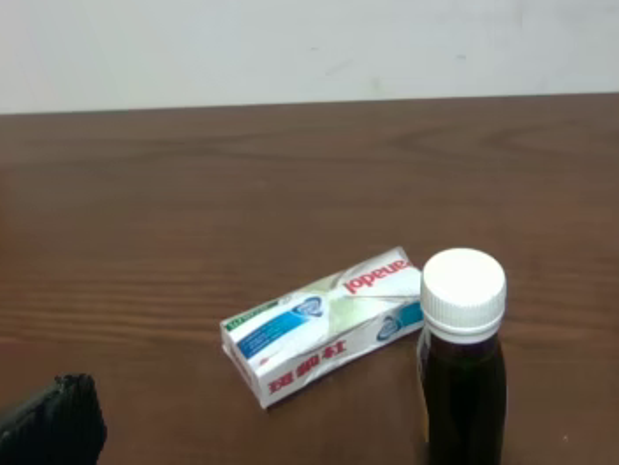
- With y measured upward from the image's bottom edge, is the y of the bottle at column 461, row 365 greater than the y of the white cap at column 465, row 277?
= no
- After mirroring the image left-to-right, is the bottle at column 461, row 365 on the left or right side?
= left
